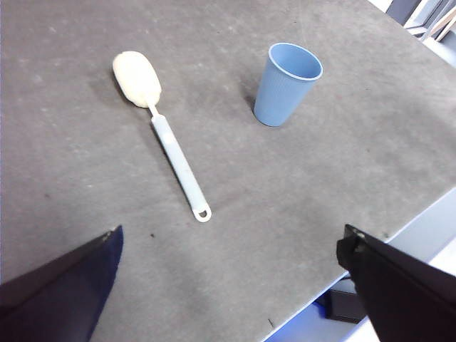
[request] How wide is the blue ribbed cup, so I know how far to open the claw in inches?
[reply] 2.6 inches
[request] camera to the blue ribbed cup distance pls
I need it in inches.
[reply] 18.6 inches
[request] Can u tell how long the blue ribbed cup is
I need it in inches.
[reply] 4.8 inches
